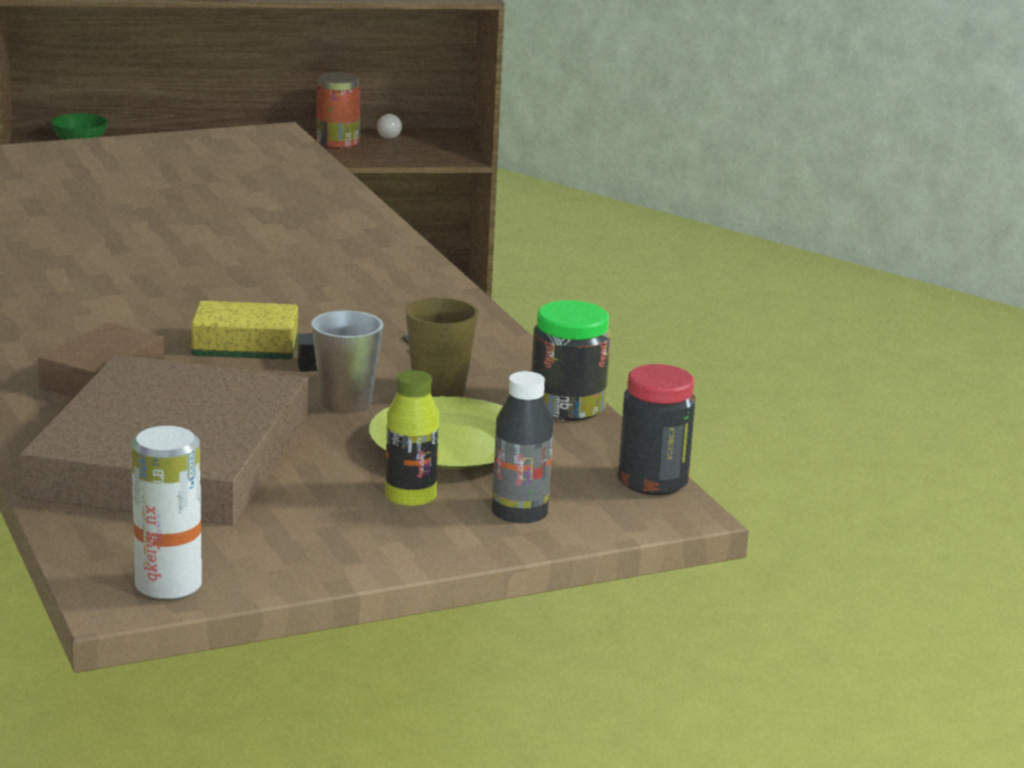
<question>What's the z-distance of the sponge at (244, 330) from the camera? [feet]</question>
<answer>around 7.1ft</answer>
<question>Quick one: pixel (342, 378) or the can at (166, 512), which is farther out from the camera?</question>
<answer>pixel (342, 378)</answer>
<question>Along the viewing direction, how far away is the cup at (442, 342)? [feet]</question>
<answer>around 6.8ft</answer>
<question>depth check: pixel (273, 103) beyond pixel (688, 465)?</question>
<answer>yes</answer>
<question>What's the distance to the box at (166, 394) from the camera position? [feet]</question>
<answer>around 6.5ft</answer>
